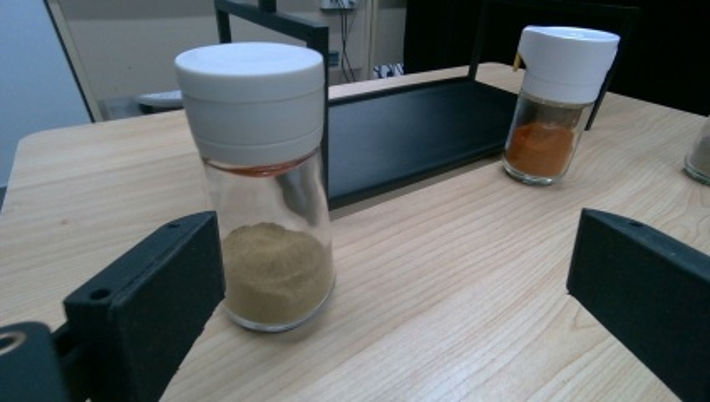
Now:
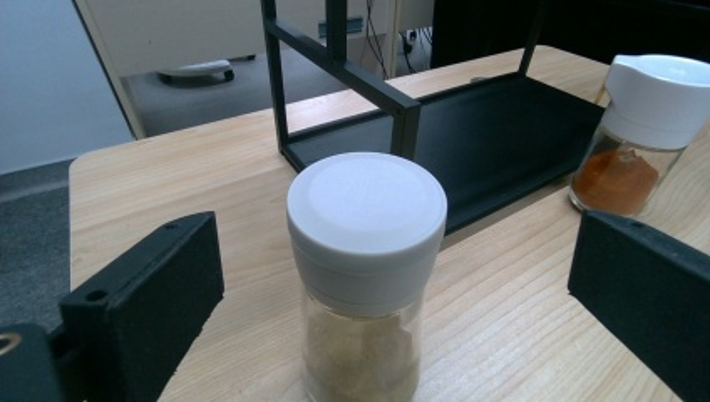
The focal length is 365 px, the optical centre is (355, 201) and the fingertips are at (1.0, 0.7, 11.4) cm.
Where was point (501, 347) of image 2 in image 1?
[422, 276]
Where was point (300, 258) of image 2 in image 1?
[188, 111]
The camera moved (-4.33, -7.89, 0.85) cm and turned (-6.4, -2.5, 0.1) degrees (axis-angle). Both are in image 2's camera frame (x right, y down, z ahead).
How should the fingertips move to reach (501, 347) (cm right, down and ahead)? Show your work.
In image 1: (422, 276)
Lens distortion: small
Corrected for the turn = (422, 276) rotated by (6.4, 2.5, -0.1) degrees = (437, 235)
Disparity in y = 235 − 347 = -112 px
Pixels from centre = 235 − 201 = 34 px
Depth = (focal length × move down − pixels from centre × move ahead) ÷ disparity = (365 × (-7.89) − 34 × 0.85) ÷ (-112) = (-2879.85 − 28.9) ÷ (-112) = -2908.75 ÷ (-112) = 26.0 cm
Right of the camera = (x − centre x) × depth ÷ focal length = (501 − 355) × 26.0 ÷ 365 = 10.4 cm
Down from the camera = (y − centre y) × depth ÷ focal length = (347 − 201) × 26.0 ÷ 365 = 10.4 cm
From the fingertips = (right, down, depth) − fingertips = (10.4, 10.4, 26.0) − (1.0, 0.7, 11.4) = (9.4, 9.7, 14.6) cm
Would closing now pinch that exact spot? no
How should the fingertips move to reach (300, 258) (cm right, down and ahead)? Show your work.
In image 1: (188, 111)
Lens distortion: small
Corrected for the turn = (188, 111) rotated by (6.4, 2.5, -0.1) degrees = (201, 69)
Disparity in y = 69 − 258 = -189 px
Pixels from centre = 69 − 201 = -132 px
Depth = (focal length × move down − pixels from centre × move ahead) ÷ disparity = (365 × (-7.89) − (-132) × 0.85) ÷ (-189) = (-2879.85 − (-112.2)) ÷ (-189) = -2767.65 ÷ (-189) = 14.6 cm
Right of the camera = (x − centre x) × depth ÷ focal length = (300 − 355) × 14.6 ÷ 365 = -2.2 cm
Down from the camera = (y − centre y) × depth ÷ focal length = (258 − 201) × 14.6 ÷ 365 = 2.3 cm
From the fingertips = (right, down, depth) − fingertips = (-2.2, 2.3, 14.6) − (1.0, 0.7, 11.4) = (-3.2, 1.6, 3.2) cm
Would closing now pinch that exact spot? no
